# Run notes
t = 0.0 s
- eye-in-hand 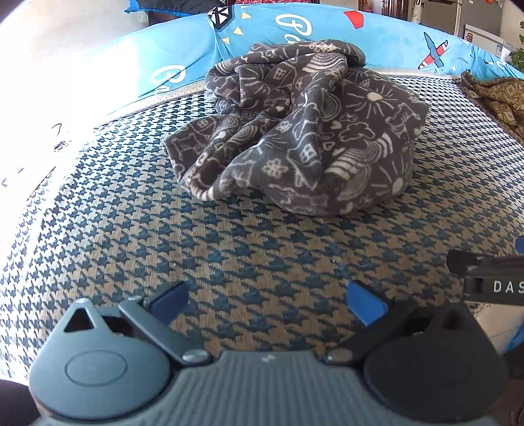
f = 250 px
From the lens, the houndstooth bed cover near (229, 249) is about 21 cm away.
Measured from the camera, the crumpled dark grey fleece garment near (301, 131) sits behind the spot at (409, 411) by 15 cm.
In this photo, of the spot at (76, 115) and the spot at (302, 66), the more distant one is the spot at (76, 115).
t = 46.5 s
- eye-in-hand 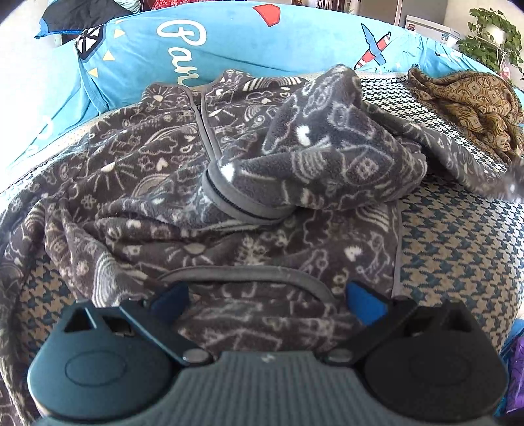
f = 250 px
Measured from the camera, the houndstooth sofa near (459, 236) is 20 cm away.
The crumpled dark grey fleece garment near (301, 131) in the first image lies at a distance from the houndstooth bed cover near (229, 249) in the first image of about 12 cm.
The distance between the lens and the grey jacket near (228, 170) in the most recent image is 14 cm.
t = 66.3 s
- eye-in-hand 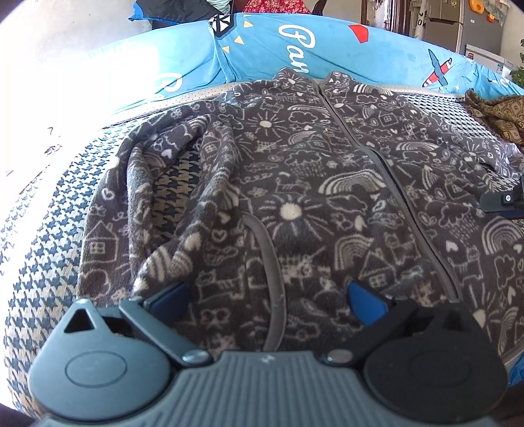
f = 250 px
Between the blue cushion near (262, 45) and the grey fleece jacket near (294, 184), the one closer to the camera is the grey fleece jacket.
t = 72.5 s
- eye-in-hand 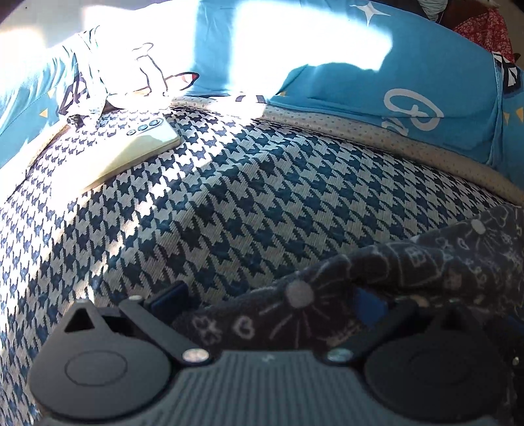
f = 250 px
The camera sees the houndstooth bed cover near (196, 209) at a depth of 18 cm.
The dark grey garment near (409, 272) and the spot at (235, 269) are 11 cm apart.
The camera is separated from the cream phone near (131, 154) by 22 cm.
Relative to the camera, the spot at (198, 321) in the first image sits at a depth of 17 cm.
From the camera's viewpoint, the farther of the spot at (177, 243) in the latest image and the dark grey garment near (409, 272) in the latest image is the spot at (177, 243) in the latest image.
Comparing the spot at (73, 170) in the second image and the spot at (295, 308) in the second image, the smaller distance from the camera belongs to the spot at (295, 308) in the second image.
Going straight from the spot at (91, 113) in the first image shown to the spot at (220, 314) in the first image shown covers 52 cm.
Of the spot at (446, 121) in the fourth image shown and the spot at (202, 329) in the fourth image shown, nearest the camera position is the spot at (202, 329) in the fourth image shown.
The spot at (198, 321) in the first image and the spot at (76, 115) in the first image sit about 54 cm from each other.
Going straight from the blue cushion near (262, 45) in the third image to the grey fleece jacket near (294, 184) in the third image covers 38 cm.
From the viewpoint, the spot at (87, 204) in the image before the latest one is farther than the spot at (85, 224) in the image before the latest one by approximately 5 cm.
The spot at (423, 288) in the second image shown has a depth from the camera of 16 cm.
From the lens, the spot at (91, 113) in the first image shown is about 40 cm away.
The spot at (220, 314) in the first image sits 17 cm from the camera.
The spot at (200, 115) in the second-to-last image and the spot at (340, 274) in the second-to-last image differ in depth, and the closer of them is the spot at (340, 274) in the second-to-last image.
